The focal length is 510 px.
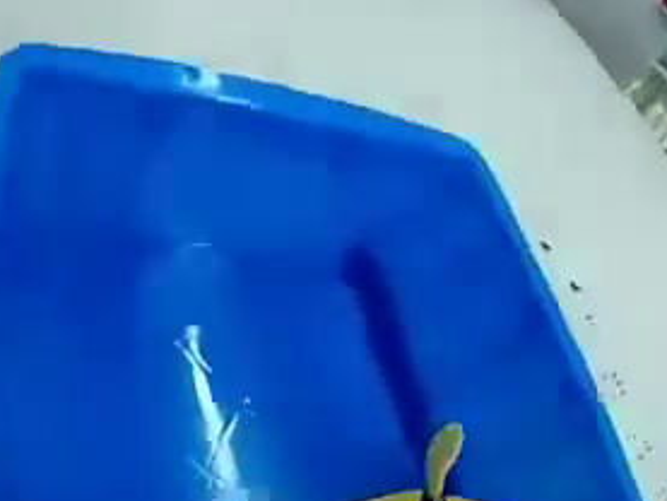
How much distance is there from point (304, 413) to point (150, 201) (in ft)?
0.290

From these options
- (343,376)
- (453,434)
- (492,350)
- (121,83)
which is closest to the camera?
(121,83)

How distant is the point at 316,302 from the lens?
201 mm

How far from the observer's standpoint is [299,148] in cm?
16.0

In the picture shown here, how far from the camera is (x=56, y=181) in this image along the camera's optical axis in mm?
134

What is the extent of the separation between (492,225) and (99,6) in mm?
242

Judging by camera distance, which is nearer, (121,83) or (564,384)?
(121,83)

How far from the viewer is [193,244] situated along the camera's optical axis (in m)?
0.187

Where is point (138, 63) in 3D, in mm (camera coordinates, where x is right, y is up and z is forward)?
(-54, 49, 123)

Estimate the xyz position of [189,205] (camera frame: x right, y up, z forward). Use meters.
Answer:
(-0.050, 0.015, 0.168)

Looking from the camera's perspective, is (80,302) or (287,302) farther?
(287,302)

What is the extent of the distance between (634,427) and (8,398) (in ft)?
1.049

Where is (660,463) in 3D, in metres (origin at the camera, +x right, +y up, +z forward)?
(0.201, -0.139, 0.252)

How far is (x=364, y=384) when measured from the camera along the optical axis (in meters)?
0.188

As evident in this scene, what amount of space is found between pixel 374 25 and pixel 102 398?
0.353m

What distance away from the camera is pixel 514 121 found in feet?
1.370

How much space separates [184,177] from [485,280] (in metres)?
0.108

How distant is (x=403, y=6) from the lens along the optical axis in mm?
450

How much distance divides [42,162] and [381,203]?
0.125m

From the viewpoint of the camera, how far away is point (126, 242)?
170mm

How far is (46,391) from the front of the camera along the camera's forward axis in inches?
5.27

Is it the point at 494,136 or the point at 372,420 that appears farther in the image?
the point at 494,136

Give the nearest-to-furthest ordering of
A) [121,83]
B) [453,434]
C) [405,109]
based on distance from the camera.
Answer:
[121,83]
[453,434]
[405,109]
